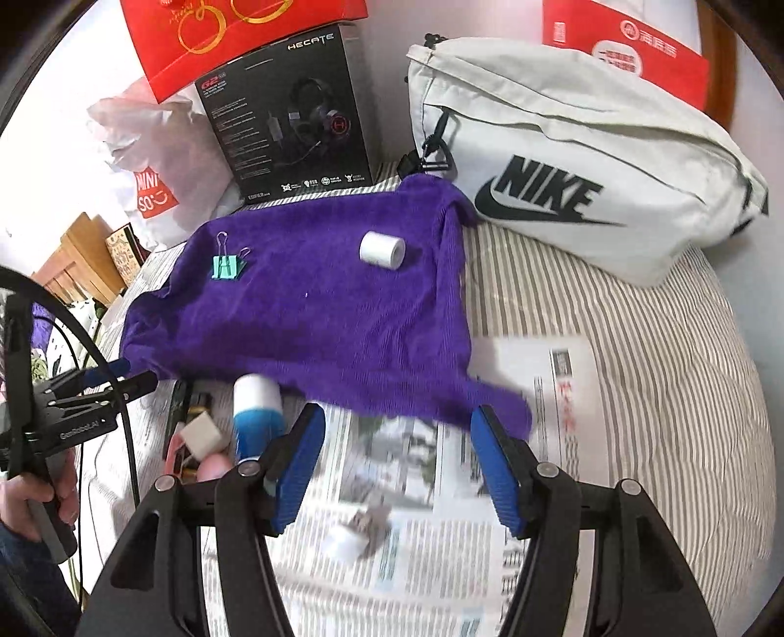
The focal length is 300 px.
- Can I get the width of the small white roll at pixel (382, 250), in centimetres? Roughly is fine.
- 3 cm.
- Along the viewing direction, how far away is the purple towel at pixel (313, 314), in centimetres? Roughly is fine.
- 25 cm.
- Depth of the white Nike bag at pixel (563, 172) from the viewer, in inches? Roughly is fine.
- 8 in.
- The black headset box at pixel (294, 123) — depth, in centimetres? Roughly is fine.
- 30 cm.
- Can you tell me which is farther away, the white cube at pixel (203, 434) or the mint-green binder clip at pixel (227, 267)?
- The mint-green binder clip.
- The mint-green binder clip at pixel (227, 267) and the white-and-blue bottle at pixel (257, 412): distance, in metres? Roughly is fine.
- 0.20 m.
